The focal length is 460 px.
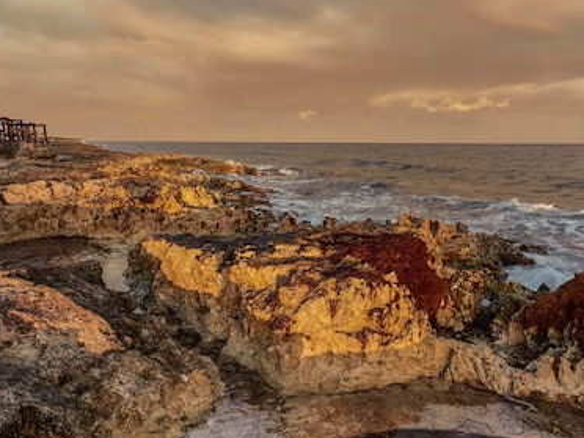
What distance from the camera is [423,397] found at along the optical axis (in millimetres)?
7904

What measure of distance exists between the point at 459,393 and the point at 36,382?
692cm

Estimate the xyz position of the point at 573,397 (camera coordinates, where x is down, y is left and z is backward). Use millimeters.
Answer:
(3117, -4899, -7662)

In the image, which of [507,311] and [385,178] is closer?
[507,311]

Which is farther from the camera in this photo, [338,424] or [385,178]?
[385,178]

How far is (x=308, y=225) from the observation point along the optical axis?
2098 centimetres

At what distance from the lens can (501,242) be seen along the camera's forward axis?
64.1 ft

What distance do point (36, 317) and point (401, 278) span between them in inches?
266

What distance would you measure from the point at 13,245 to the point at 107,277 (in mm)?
7381

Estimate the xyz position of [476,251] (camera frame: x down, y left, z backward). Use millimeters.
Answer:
(1234, -6742, -16475)

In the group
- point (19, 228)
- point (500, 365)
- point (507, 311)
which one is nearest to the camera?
point (500, 365)

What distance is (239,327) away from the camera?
9463mm

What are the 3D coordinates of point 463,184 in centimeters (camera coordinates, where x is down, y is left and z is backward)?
(-411, -2112, -5588)

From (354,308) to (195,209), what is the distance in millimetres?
14605

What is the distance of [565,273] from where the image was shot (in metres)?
17.1

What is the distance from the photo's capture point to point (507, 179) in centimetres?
6096

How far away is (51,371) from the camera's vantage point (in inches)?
265

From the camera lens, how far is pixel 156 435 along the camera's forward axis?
6.78 meters

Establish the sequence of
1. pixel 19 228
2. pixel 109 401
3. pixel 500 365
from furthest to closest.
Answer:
1. pixel 19 228
2. pixel 500 365
3. pixel 109 401

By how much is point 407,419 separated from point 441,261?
633cm

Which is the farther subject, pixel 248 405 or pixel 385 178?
pixel 385 178

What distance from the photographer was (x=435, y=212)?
3446 cm

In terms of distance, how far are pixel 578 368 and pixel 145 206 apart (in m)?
18.4
